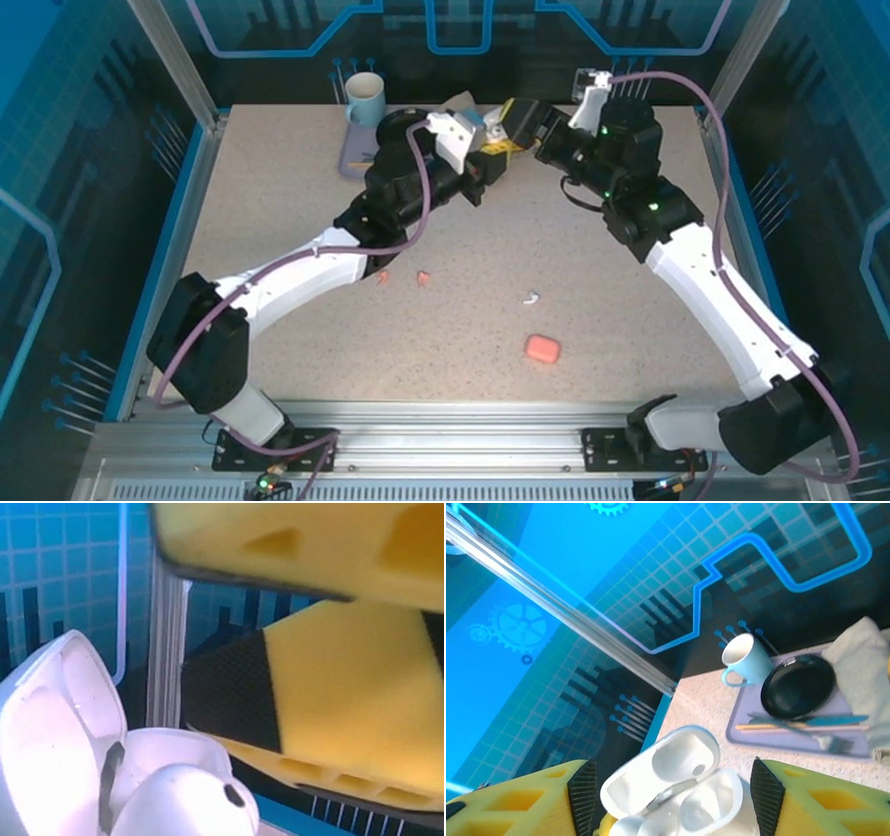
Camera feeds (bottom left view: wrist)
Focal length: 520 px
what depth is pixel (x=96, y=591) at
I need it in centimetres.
64.8 cm.
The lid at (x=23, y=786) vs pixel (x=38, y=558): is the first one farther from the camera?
No.
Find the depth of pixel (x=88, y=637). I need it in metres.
0.653 m.
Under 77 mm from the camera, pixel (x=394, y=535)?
Yes.
